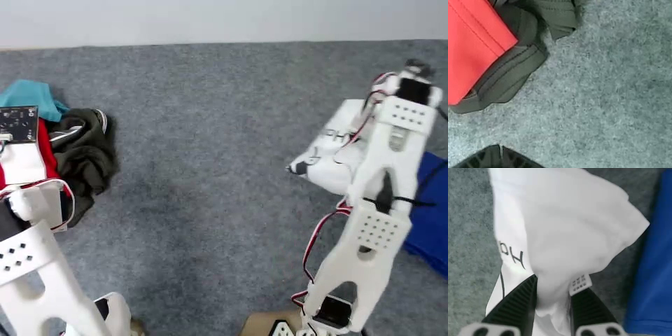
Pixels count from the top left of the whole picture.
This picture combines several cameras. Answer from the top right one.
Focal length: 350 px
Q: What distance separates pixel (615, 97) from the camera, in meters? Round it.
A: Approx. 0.25 meters.
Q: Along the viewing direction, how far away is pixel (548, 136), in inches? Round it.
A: Approx. 10 inches.
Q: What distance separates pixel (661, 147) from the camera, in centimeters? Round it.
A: Approx. 26 centimeters.
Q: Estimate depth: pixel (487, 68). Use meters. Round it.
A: Approx. 0.19 meters.
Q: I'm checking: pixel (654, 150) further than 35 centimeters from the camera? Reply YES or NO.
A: NO.
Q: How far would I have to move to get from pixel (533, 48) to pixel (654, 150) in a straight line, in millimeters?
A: Approx. 115 millimeters.
